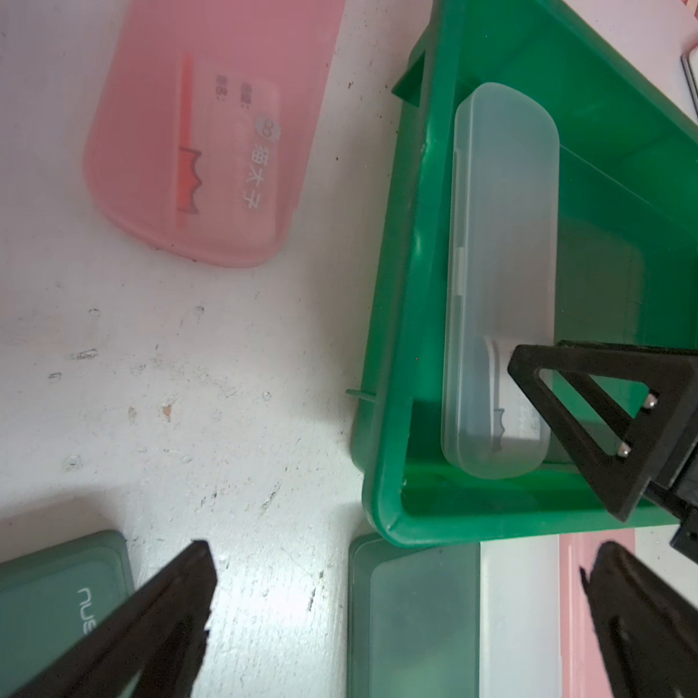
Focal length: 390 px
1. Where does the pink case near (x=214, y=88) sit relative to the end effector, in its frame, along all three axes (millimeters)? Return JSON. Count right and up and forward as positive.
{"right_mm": -74, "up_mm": 103, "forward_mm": 120}
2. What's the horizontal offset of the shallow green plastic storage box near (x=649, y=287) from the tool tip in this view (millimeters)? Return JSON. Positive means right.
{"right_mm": 214}
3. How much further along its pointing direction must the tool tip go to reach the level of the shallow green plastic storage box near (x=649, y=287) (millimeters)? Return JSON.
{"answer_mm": 257}
